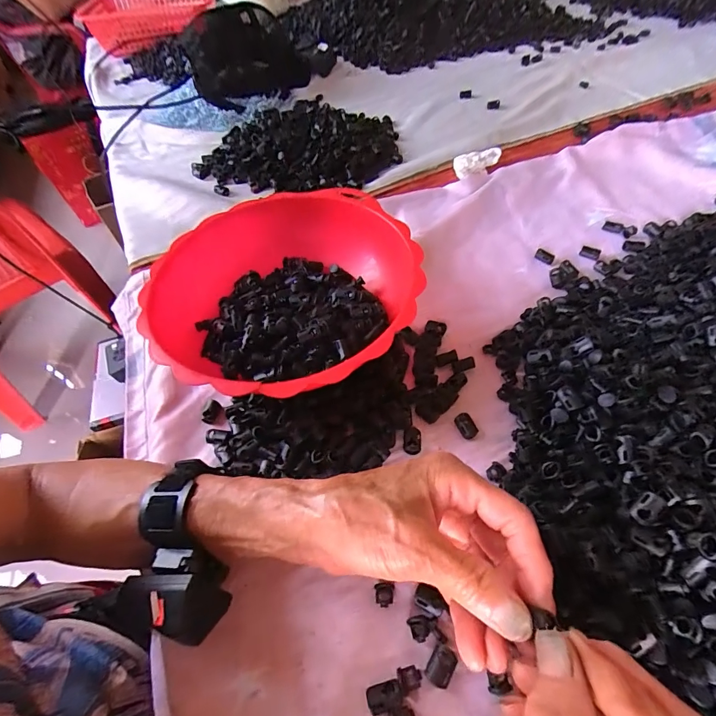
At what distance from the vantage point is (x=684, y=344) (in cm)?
32.9

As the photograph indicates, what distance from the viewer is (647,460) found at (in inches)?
10.00

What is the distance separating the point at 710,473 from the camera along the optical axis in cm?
25.3

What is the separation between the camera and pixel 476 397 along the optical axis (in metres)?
0.338

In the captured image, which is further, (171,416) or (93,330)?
(93,330)

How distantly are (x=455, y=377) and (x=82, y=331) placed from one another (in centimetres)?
121.0

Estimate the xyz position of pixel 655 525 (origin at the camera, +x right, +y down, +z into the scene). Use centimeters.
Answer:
(17.9, 10.0, 23.2)

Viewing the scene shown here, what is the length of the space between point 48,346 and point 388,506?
1.321 meters

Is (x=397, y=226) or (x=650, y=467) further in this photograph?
(x=397, y=226)

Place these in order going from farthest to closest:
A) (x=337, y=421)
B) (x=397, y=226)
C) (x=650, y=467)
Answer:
(x=397, y=226), (x=337, y=421), (x=650, y=467)

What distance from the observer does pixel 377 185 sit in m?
0.545

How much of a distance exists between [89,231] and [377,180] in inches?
54.72

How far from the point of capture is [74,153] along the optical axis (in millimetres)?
1291

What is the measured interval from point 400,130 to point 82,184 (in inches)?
49.42

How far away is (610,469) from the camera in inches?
10.33

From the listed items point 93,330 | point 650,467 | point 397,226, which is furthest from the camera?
point 93,330

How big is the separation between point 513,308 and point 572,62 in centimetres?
64.0

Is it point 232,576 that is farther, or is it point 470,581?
point 232,576

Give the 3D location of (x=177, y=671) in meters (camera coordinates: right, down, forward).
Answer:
(-0.109, 0.191, 0.239)

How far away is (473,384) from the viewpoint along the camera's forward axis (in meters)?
0.346

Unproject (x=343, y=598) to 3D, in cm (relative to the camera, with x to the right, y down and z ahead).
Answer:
(-0.9, 15.9, 25.7)

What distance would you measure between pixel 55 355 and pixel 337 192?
1120 mm

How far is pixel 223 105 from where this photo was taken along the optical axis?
0.692m
